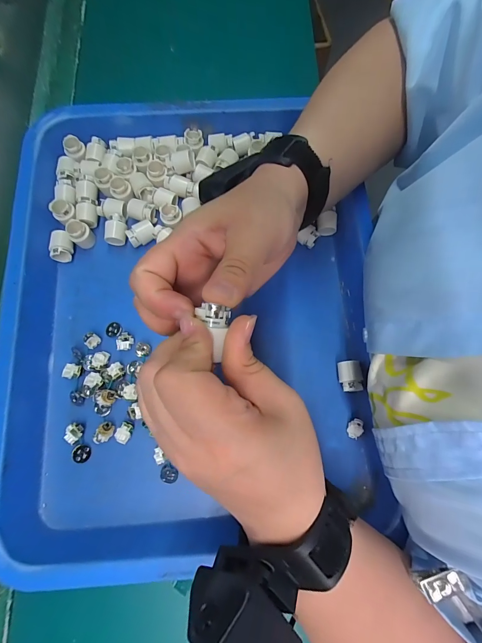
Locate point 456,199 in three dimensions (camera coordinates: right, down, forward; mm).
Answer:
(120, -68, 173)

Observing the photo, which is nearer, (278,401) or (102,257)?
(278,401)

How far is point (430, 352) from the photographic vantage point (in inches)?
7.10

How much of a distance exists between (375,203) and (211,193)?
0.177 metres

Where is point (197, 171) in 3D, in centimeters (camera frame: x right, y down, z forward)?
(-4.6, -16.0, 33.2)

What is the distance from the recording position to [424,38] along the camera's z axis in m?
0.231

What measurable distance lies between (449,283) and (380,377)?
0.241 feet

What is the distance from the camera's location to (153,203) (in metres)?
0.323

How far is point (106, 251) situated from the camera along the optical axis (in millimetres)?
327

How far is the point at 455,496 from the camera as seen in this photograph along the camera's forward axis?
158mm

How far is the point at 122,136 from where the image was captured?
344 millimetres

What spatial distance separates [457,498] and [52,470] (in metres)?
0.309

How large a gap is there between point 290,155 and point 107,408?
259mm

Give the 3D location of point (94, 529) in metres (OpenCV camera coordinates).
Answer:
(-0.124, 0.175, 0.265)

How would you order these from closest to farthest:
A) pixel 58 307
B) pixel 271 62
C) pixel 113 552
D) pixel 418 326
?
pixel 418 326
pixel 113 552
pixel 58 307
pixel 271 62

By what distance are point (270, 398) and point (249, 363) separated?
0.067ft

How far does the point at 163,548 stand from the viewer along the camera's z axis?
0.788 ft

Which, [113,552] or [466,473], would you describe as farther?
[113,552]

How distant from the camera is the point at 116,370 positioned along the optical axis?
28.6 centimetres

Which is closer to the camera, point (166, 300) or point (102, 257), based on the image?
point (166, 300)

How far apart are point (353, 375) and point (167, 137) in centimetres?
31.8

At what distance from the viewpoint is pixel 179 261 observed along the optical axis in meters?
0.175

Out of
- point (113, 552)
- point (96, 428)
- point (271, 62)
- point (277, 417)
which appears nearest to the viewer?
point (277, 417)
